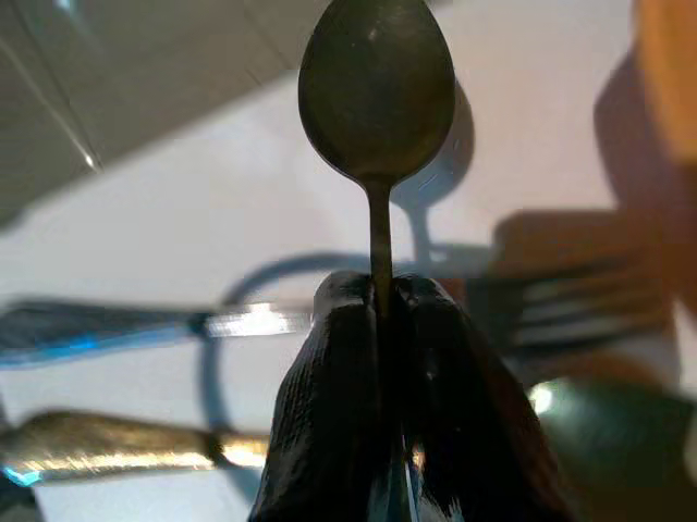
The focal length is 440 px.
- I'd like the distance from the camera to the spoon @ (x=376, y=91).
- 4.6in
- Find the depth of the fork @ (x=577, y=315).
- 4.9in
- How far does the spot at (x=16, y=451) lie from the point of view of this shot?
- 4.7in
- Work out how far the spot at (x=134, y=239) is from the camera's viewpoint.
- 5.4in
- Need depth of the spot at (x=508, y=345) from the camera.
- 4.8in
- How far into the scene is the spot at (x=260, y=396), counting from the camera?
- 4.7in
